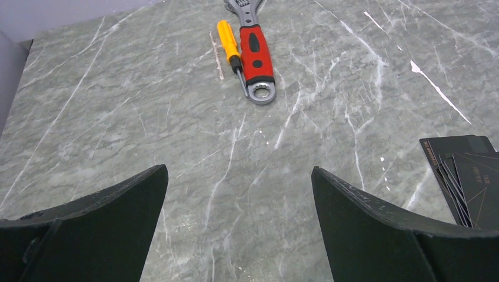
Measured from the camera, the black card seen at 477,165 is twenty-two centimetres away.
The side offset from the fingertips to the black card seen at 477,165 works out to twenty-one centimetres to the right.
